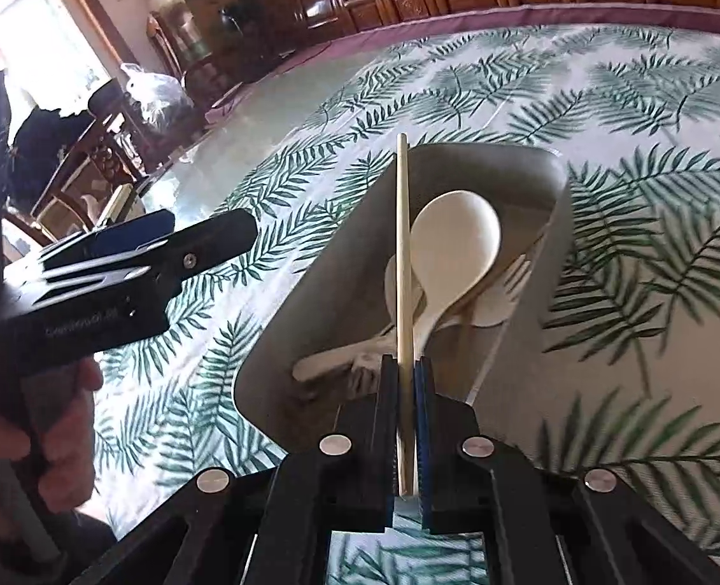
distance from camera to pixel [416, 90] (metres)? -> Somewhere near 0.452 metres.
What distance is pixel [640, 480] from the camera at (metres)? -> The camera is 0.126 metres from pixel [640, 480].
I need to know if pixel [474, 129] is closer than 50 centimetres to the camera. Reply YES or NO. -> YES.
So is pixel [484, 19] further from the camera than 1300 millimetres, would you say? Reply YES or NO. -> NO.
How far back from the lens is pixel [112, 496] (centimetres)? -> It's 26.1 centimetres away.
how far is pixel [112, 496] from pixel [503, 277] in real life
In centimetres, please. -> approx 36.1 centimetres
